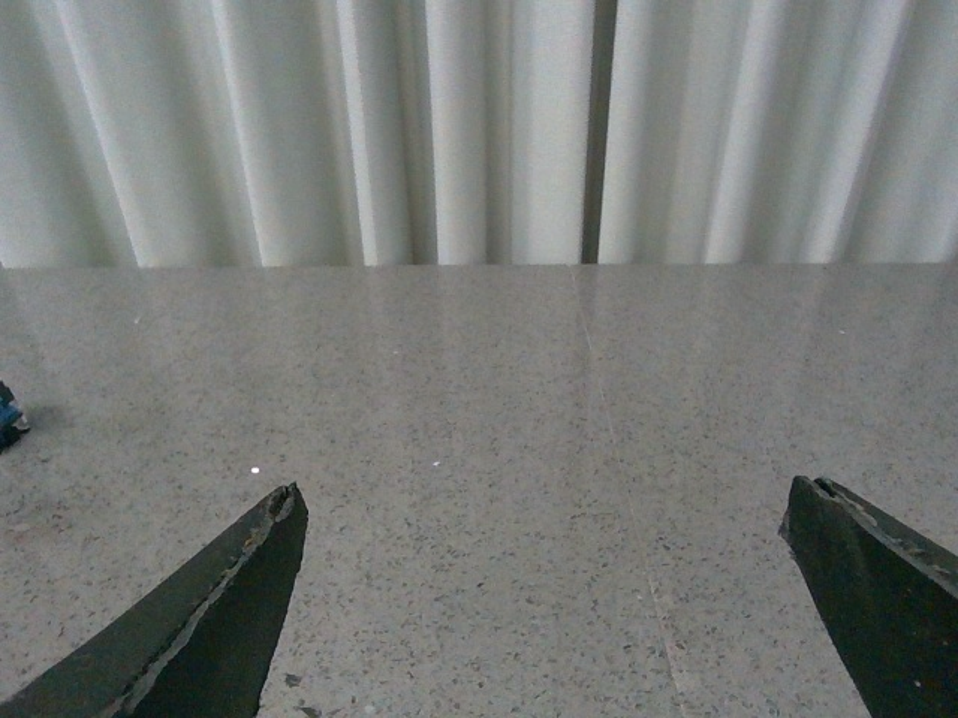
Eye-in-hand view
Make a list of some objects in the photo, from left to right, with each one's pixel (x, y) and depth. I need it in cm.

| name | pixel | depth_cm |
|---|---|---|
| dark blue object | [14, 425] | 38.4 |
| white curtain | [133, 132] | 60.7 |

